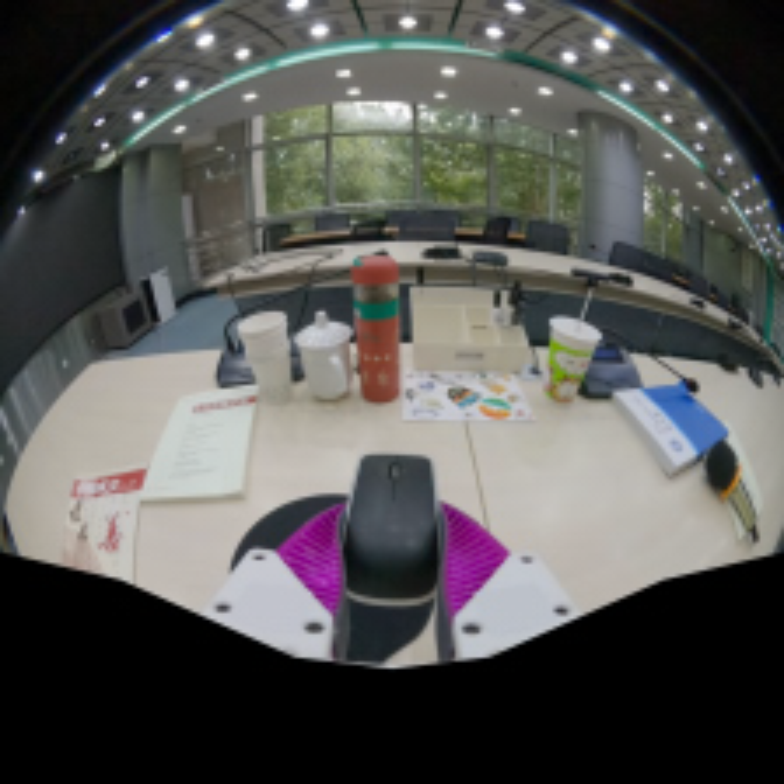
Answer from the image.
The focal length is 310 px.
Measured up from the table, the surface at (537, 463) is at 0.0 centimeters.
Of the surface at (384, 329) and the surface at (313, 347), the surface at (384, 329) is higher.
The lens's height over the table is 29.9 centimeters.
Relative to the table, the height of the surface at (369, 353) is 8.8 centimeters.
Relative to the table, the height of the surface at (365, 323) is 13.6 centimeters.
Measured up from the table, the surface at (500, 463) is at 0.0 centimeters.
